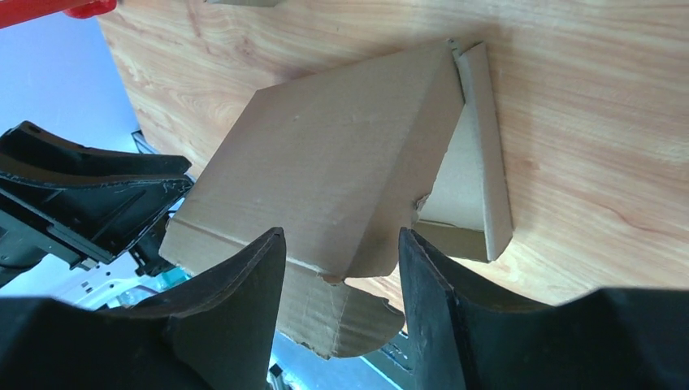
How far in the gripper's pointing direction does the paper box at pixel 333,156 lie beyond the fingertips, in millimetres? 51 mm
